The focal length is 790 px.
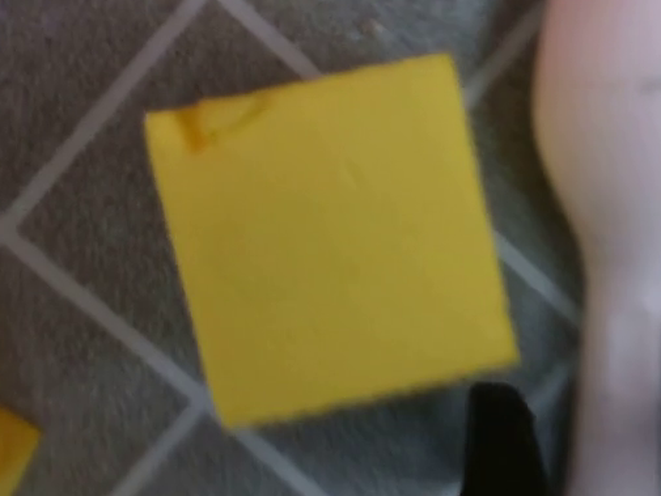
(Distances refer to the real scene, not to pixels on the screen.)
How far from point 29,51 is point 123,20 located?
16 mm

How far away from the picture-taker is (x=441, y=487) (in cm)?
13.6

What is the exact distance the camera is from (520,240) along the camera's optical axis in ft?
0.43

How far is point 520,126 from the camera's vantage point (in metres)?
0.13

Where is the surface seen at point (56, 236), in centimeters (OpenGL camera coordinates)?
(-4.6, 0.2, -13.6)

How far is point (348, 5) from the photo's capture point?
0.13 metres

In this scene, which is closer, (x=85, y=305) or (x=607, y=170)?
(x=607, y=170)

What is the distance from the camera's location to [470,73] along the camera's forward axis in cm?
13.0

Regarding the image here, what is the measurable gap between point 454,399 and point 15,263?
7.8cm

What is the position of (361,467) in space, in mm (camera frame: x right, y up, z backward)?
(5, -38, -137)

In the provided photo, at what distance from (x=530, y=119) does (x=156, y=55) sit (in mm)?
63

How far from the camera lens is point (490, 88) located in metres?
0.13

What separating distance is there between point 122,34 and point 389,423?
3.13 inches

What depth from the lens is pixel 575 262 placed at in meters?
0.13

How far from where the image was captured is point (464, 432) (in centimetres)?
13.6

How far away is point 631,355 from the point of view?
4.86 inches

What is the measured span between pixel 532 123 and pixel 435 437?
0.06 metres

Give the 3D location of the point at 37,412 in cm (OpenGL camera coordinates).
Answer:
(-5.0, -2.8, -13.8)

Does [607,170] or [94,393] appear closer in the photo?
[607,170]

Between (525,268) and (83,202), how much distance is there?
7.5cm
